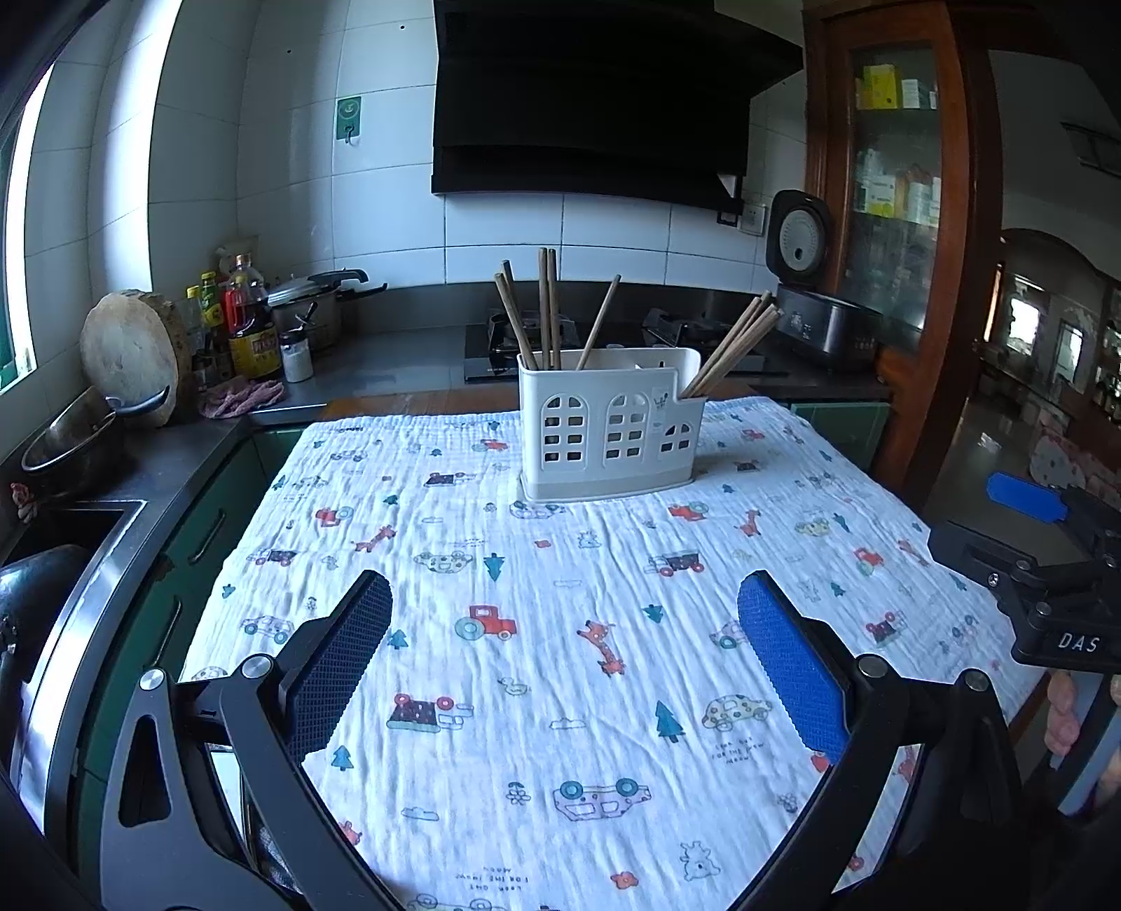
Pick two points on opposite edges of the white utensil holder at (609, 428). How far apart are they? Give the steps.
Actual size ≈ 15.8 cm
Opposite edges: (611, 348), (615, 497)
Apparent size = sqrt((615 - 611)^2 + (497 - 348)^2) = 149 px
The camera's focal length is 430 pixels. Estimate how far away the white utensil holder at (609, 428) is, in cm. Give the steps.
Distance from the camera = focal length * actual size / apparent size = 430 * 15.8 / 149 = 45.6 cm
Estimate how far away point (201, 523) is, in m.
0.490
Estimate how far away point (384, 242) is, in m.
1.026
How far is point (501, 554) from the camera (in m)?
0.373
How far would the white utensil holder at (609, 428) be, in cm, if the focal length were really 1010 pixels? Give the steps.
Distance from the camera = focal length * actual size / apparent size = 1010 * 15.8 / 149 = 107.1 cm
